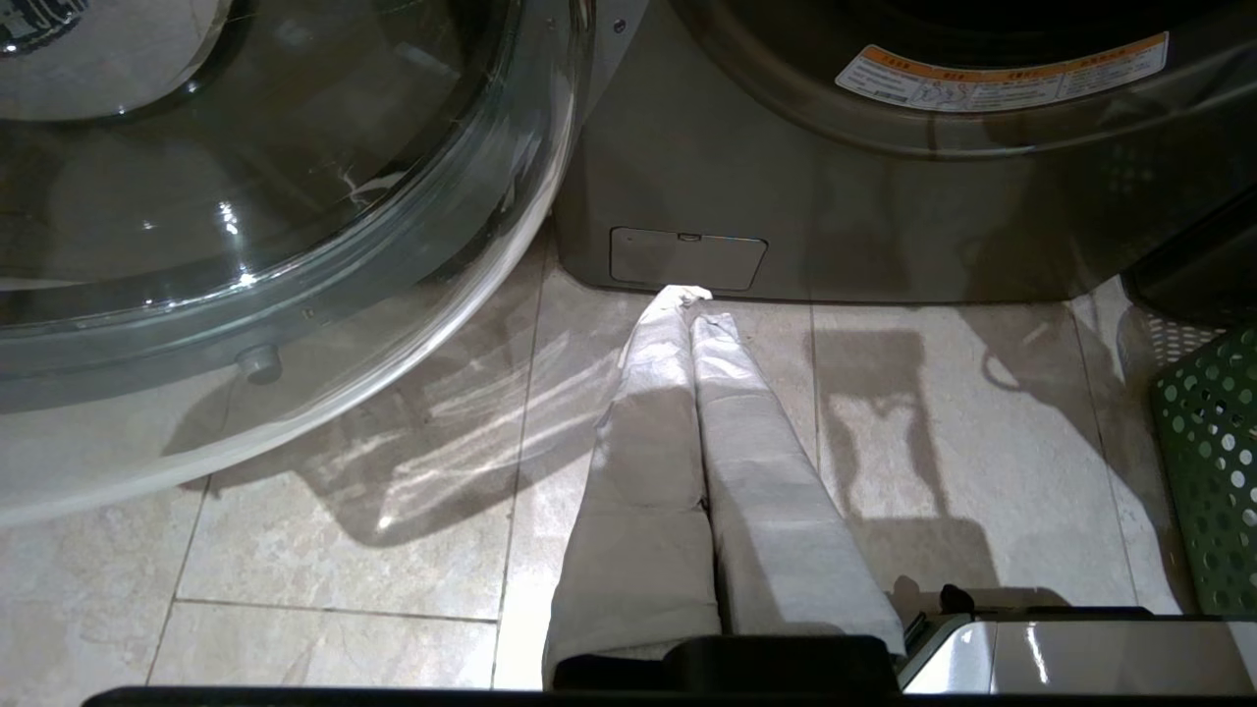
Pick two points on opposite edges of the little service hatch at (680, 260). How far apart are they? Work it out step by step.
Real size ≈ 16.2 cm
Endpoints: (610, 254), (759, 268)
Size in the image = √((759 - 610)² + (268 - 254)²) = 150 px
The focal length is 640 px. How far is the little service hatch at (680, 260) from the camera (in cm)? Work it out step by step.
Depth = focal length × real size / size in the image = 640 × 16.2 / 150 = 69.1 cm
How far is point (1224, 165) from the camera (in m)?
0.541
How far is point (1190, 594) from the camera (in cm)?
65.2
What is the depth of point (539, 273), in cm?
79.0
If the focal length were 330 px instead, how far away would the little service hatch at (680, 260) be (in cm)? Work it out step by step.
Depth = focal length × real size / size in the image = 330 × 16.2 / 150 = 35.6 cm
